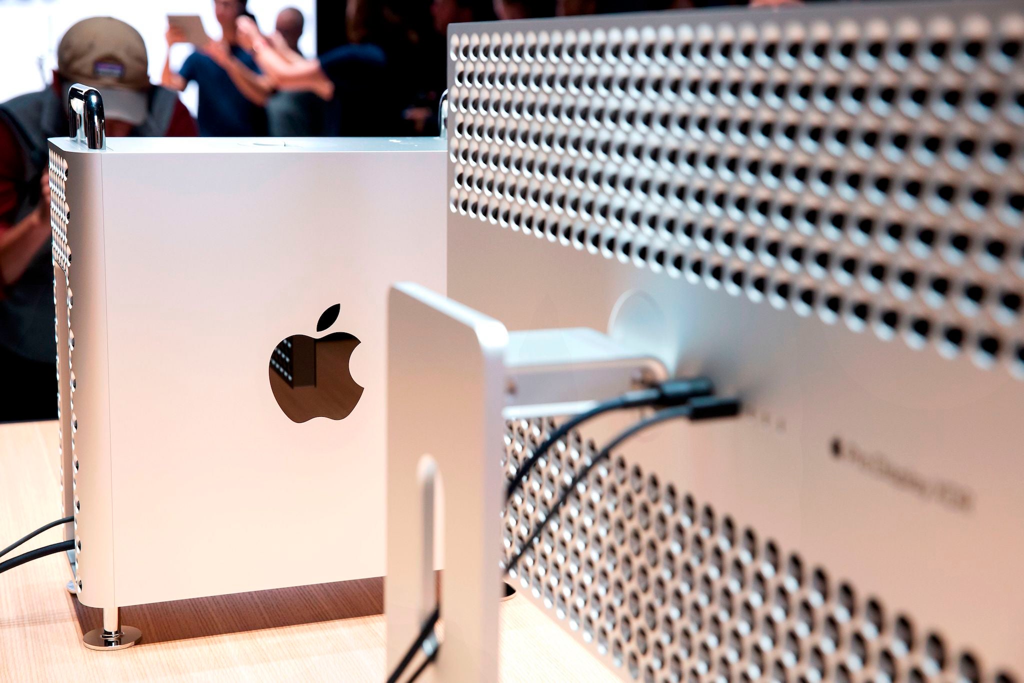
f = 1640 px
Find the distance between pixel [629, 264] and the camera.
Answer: 1010 millimetres
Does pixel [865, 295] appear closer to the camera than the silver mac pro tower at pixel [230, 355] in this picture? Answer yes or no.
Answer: yes
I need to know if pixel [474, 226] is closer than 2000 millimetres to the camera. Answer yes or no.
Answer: yes
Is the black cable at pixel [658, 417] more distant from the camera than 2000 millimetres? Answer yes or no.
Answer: no
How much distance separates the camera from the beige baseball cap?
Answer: 2720 millimetres
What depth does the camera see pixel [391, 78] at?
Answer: 2949 millimetres
